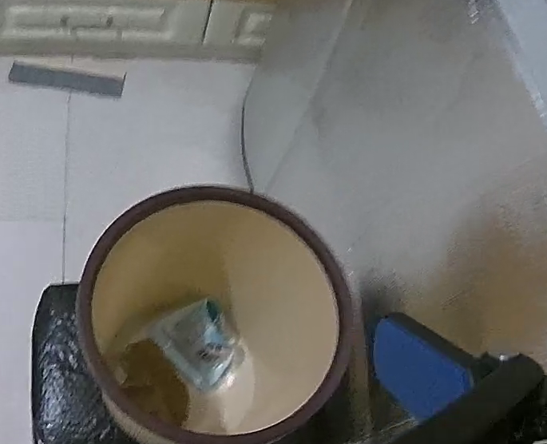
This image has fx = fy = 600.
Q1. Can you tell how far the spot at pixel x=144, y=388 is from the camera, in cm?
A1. 66.8 centimetres

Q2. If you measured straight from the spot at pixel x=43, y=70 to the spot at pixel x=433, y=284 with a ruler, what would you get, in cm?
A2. 94.8 centimetres

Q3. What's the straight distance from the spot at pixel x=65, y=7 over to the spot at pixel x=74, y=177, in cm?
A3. 33.1 centimetres

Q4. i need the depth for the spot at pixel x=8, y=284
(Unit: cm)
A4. 93.0 centimetres

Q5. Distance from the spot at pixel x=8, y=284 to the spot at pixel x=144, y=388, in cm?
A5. 40.3 centimetres

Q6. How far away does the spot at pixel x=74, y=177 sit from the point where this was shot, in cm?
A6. 105.5 centimetres

